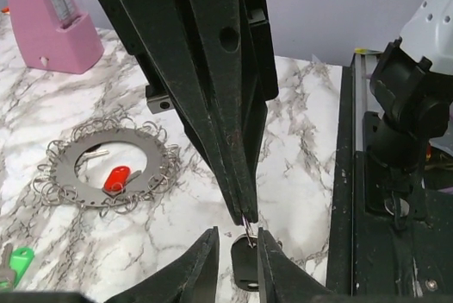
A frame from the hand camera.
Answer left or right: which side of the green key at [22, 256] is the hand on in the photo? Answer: right
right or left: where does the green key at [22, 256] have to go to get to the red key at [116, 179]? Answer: right
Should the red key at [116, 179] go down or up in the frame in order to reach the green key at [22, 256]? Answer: down
